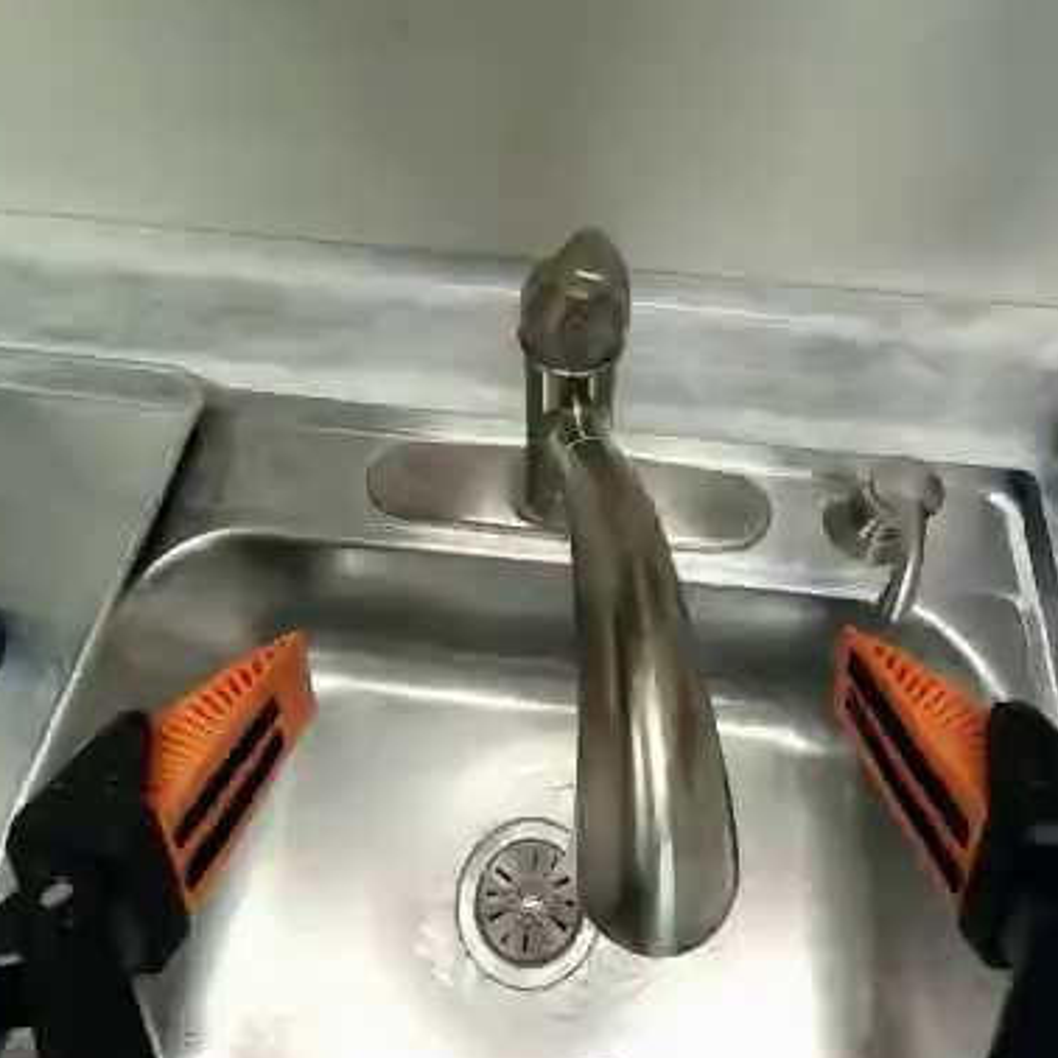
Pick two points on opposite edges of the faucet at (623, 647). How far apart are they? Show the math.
Physical size: about 23.9 cm
Edges: (561, 251), (672, 953)
Apparent size = sqrt((672 - 561)^2 + (953 - 251)^2) = 711 px
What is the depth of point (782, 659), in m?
0.484
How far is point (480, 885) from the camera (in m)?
0.526
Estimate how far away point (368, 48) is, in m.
0.302
